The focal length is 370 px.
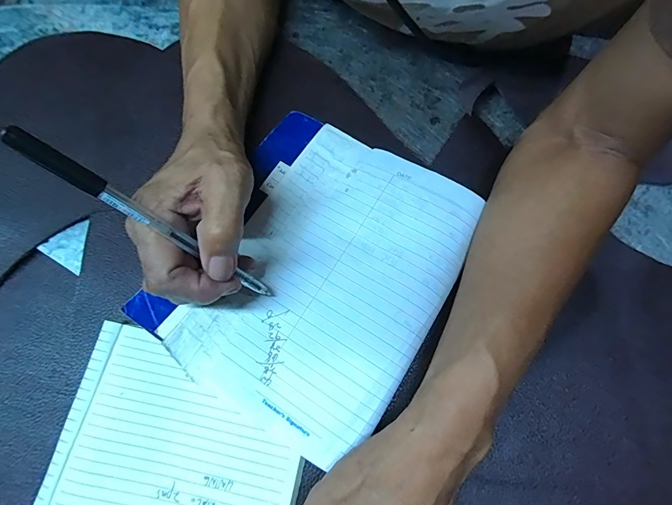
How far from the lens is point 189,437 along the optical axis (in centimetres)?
23.4

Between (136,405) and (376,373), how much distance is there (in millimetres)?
154

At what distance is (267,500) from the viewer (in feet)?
0.726

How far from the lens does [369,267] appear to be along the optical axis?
0.259m

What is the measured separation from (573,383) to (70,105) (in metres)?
0.454

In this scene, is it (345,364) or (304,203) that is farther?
(304,203)

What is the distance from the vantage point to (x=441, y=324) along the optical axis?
25.3 cm

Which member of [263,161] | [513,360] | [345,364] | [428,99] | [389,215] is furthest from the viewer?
[428,99]

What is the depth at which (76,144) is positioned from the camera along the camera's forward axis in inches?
12.57

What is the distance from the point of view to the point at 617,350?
0.262m

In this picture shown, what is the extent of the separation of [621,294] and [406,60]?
269 millimetres

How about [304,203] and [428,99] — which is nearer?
[304,203]

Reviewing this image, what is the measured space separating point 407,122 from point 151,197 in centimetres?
22.5

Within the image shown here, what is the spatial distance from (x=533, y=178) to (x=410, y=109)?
138 millimetres

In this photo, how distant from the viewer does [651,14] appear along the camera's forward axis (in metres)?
0.190

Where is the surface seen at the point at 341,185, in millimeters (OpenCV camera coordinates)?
(4, -52, 286)

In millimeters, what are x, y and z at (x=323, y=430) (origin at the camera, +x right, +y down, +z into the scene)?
(-7, 109, 226)

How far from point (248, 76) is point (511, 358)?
0.276 meters

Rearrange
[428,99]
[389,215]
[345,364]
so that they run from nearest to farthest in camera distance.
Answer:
[345,364] < [389,215] < [428,99]

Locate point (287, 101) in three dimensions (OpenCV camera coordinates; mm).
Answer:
(-42, -132, 325)

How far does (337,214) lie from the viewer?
0.912ft

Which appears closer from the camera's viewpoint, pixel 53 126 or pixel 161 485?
pixel 161 485

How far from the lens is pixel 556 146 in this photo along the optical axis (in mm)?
247
